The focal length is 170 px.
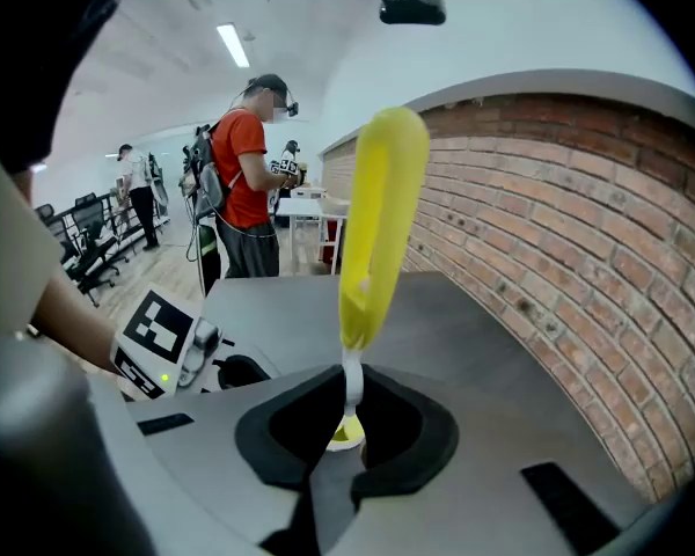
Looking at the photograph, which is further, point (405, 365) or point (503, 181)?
point (503, 181)

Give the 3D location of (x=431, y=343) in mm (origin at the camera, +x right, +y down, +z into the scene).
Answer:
(186, 146, 351)

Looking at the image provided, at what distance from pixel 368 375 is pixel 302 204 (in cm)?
150.3

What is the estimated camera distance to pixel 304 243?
242.5 cm

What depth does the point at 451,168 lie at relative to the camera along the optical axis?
56.0 centimetres

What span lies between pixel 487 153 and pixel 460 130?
0.572 feet

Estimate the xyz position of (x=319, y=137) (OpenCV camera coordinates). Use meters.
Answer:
(-0.574, -2.716, 2.837)

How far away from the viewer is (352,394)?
3.54 inches

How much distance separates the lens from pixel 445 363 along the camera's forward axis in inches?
12.06

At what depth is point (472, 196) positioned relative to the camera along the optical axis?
497 mm

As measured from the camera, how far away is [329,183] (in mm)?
2588

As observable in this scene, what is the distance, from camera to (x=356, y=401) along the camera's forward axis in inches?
3.57

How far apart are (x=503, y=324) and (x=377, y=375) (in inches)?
22.29

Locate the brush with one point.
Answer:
(379, 216)

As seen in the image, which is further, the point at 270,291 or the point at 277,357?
the point at 270,291

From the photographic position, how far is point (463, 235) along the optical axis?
21.63 inches

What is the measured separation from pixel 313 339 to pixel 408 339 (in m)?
0.201

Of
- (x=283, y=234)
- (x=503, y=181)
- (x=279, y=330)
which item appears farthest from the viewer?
(x=283, y=234)
